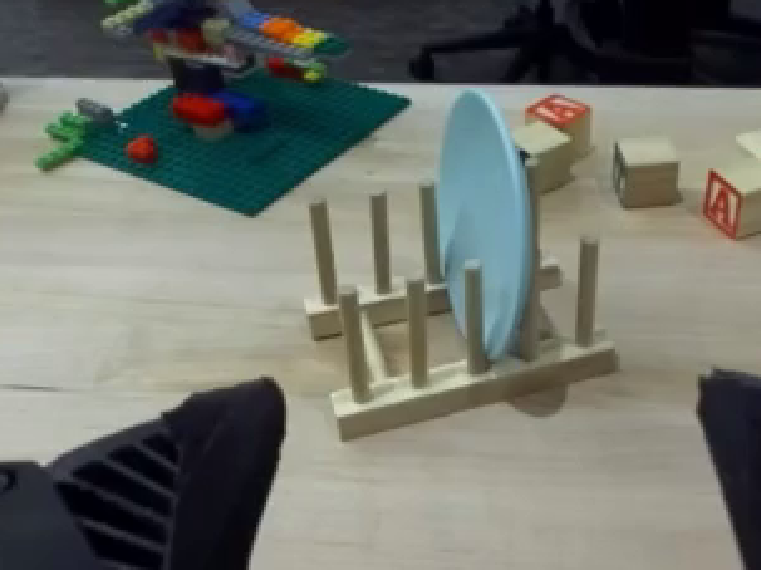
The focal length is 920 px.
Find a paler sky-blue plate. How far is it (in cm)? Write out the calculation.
Location: (485, 224)
Opposite edges: (480, 90), (492, 359)
Span in pixels = sqrt((492 - 480)**2 + (359 - 90)**2) = 269 px
Physical span ~ 10.8 cm
Distance = focal length * physical span / span in pixels = 920 * 10.8 / 269 = 36.9 cm
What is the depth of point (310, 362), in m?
0.425
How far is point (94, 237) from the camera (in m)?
0.507
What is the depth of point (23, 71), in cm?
277.8
